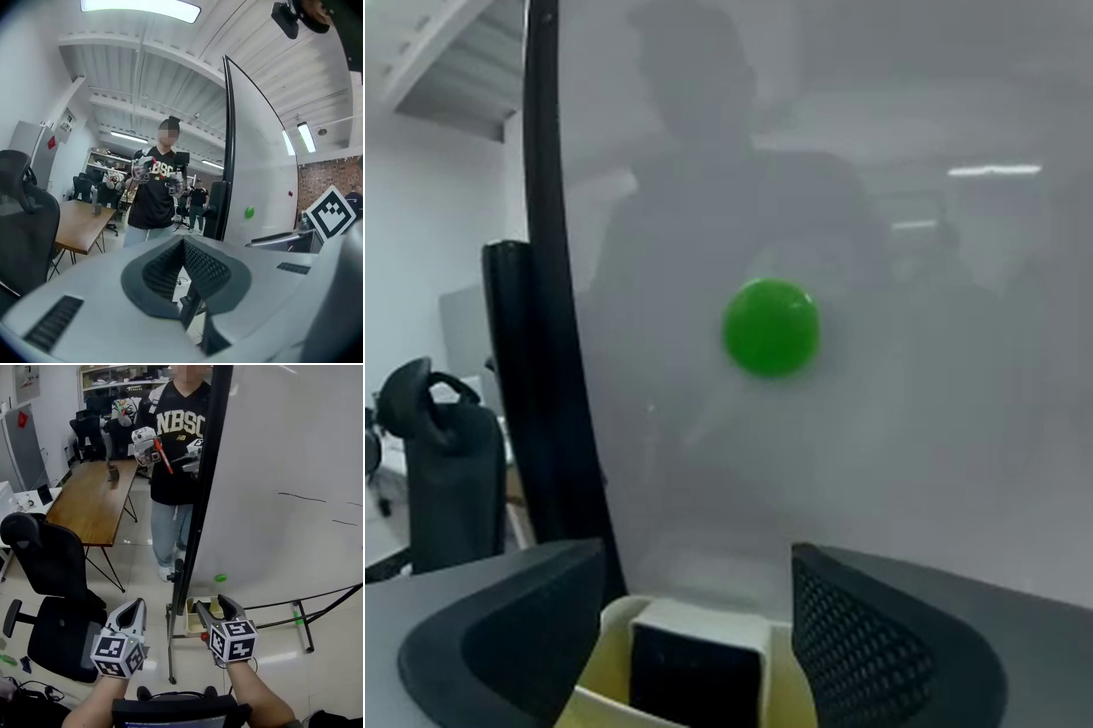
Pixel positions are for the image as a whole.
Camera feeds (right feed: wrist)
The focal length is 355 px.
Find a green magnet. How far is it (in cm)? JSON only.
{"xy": [774, 333], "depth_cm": 10.1}
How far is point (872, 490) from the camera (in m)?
0.10
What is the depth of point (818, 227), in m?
0.10
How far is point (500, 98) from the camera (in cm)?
199.8
